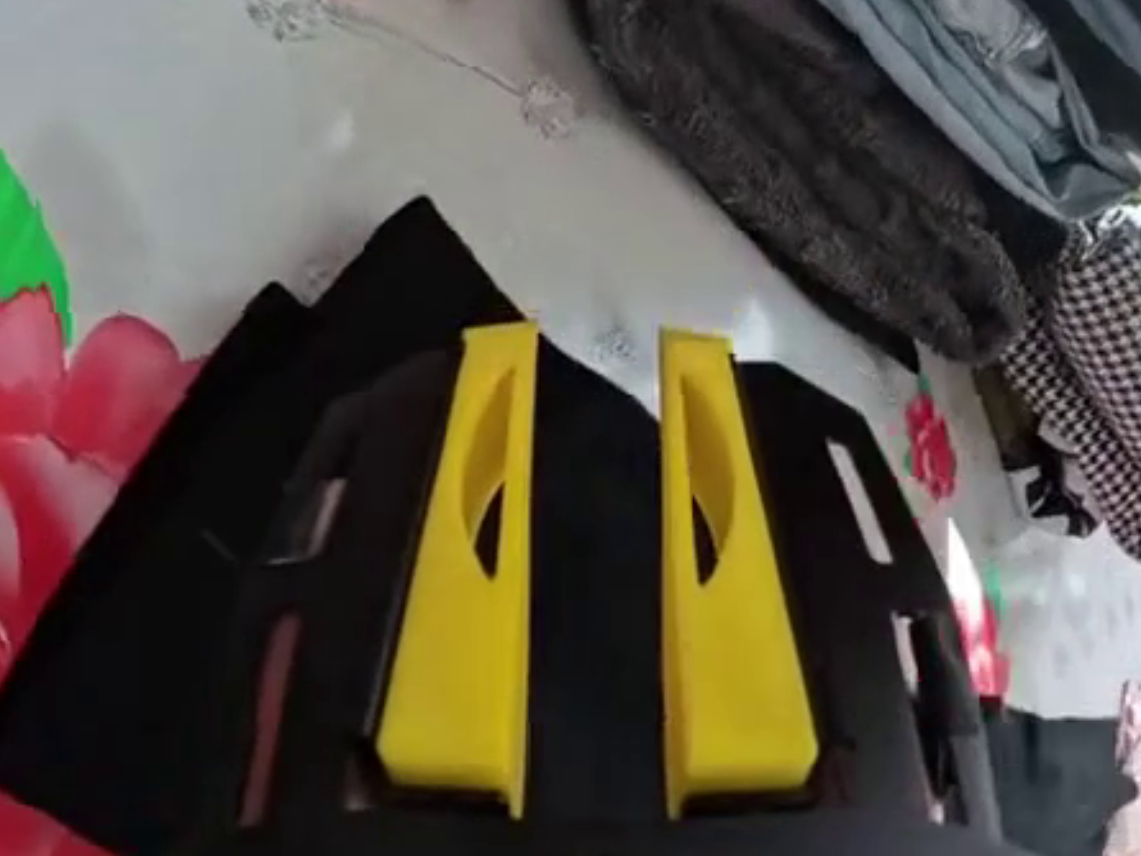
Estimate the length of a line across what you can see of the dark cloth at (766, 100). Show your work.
Actual size ≈ 10.0 cm
Opposite edges: (674, 157), (856, 46)
Size in pixels = √((856 - 674)² + (157 - 46)²) = 213 px
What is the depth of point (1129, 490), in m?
0.485
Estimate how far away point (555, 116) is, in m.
0.307
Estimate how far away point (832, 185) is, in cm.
37.5
